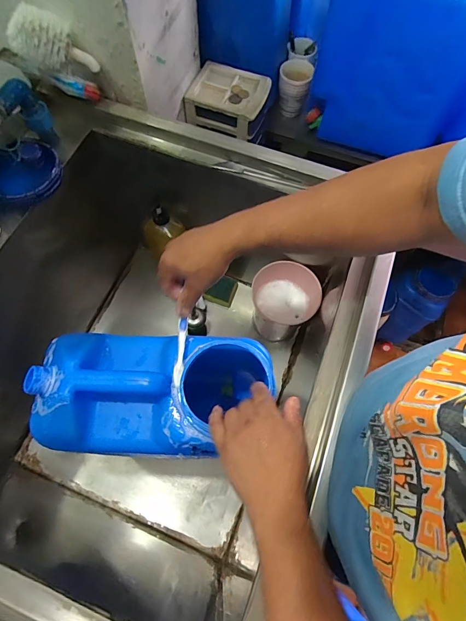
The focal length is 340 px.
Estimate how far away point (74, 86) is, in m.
0.546
